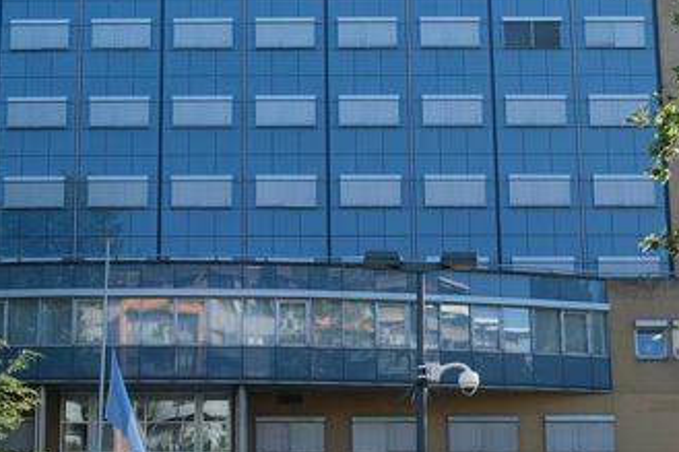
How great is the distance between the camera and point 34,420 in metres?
43.5

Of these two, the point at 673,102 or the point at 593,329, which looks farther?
the point at 593,329

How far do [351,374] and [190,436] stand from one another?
578 centimetres

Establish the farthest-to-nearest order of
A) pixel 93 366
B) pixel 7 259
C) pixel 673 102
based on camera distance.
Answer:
pixel 7 259 → pixel 93 366 → pixel 673 102

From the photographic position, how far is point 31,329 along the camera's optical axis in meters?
42.9

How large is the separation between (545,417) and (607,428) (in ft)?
7.23

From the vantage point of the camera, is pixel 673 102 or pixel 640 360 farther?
pixel 640 360

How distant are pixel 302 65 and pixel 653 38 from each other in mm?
13935

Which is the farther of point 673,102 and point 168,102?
point 168,102

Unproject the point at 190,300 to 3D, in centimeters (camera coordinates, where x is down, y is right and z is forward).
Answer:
(242, -485, 4334)

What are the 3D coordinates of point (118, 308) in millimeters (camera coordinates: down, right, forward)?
(2678, -7185, 43050)

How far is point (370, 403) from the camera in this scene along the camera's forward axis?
46.9 m

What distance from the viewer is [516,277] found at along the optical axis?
46.9 m

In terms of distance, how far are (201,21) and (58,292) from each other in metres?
15.6

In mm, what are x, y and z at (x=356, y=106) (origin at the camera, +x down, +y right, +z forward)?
(-4692, 608, 53493)

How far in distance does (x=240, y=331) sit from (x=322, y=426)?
569 cm

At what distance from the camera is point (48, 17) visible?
176ft

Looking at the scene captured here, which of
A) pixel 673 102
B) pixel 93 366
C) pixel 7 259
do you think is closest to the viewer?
pixel 673 102

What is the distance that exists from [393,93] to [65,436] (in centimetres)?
1928

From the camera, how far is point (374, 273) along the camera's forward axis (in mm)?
44862

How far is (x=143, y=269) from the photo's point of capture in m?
43.2

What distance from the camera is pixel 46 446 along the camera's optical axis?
43.6 metres

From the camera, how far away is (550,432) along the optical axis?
47.7 meters
